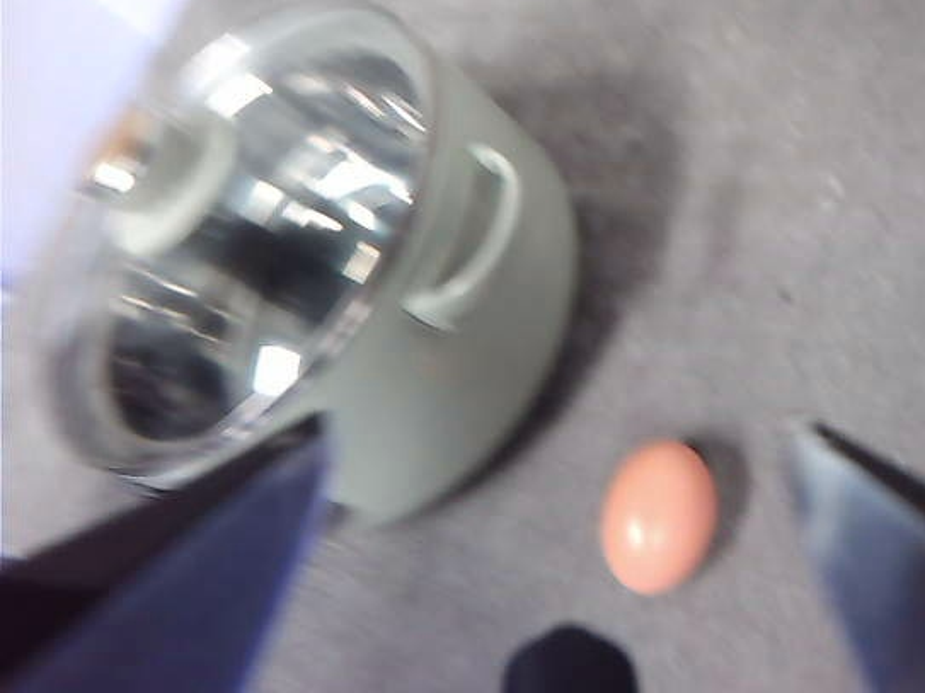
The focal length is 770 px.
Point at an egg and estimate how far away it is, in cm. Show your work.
Pixel: (660, 509)
Edges: (645, 592), (672, 442)
Size in the image = √((672 - 645)² + (592 - 442)²) = 152 px
Actual size ≈ 5.8 cm
Depth = focal length · actual size / size in the image = 770 · 5.8 / 152 = 29.4 cm
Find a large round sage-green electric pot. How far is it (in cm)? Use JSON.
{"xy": [324, 229], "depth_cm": 44.7}
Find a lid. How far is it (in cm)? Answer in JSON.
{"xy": [300, 138], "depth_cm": 42.4}
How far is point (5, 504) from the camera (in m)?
0.619
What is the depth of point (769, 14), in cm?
41.4
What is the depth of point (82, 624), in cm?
5.4
